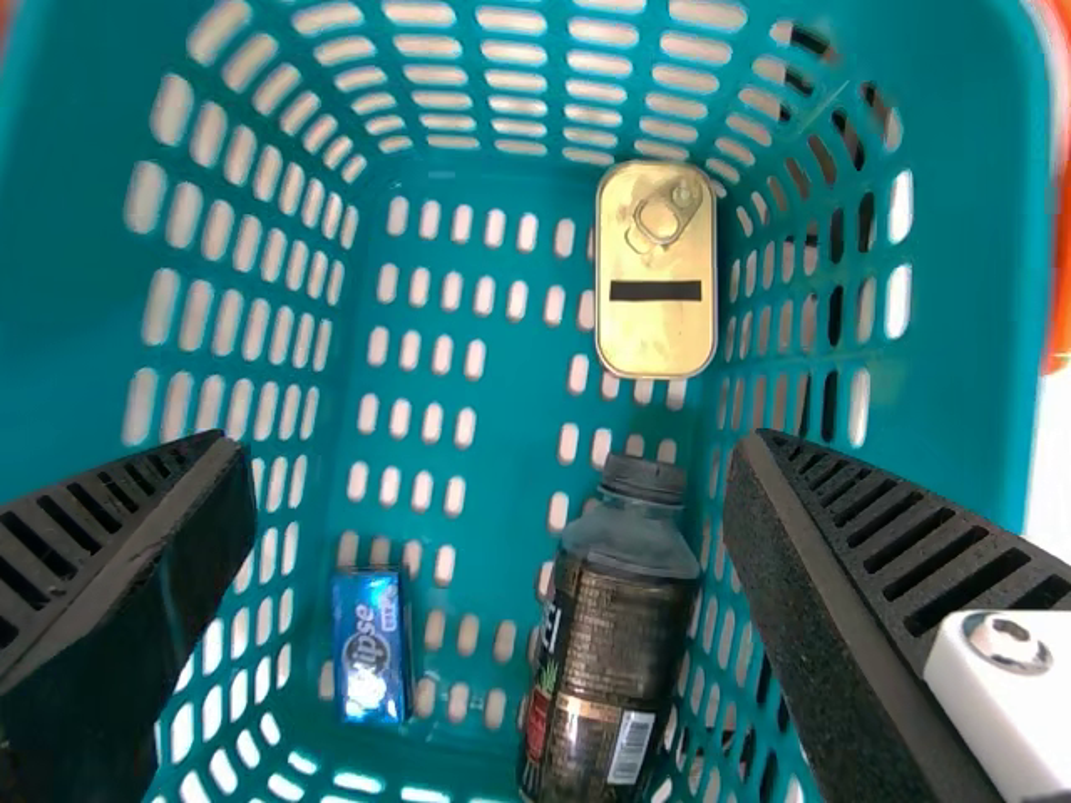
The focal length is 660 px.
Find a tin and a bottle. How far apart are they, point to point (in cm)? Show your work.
Tin: pixel (656, 310), depth: about 30.4 cm
Bottle: pixel (606, 671), depth: about 28.1 cm
Gap in the image plane: about 16.1 cm
Depth gap = 30.4 - 28.1 = 2.3 cm
Total distance = sqrt(gap in the image plane^2 + depth gap^2) = sqrt(16.1^2 + 2.3^2) = 16.3 cm
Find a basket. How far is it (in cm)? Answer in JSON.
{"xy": [84, 318], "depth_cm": 18.3}
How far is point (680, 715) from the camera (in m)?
0.31
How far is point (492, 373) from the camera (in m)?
0.35
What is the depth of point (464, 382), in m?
0.35
